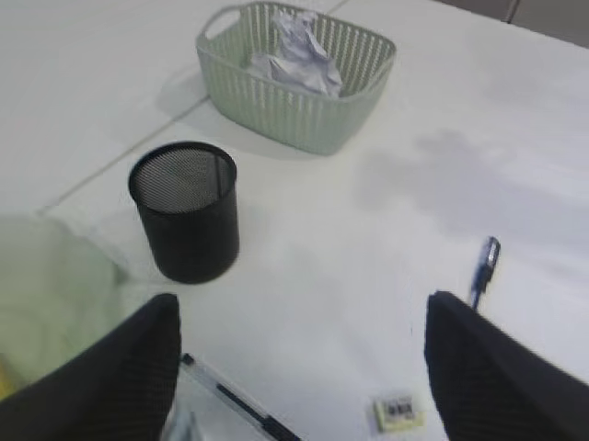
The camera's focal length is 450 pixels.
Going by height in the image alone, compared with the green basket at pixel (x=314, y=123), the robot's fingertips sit lower.
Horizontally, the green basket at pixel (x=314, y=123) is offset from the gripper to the right.
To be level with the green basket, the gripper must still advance 15 in.
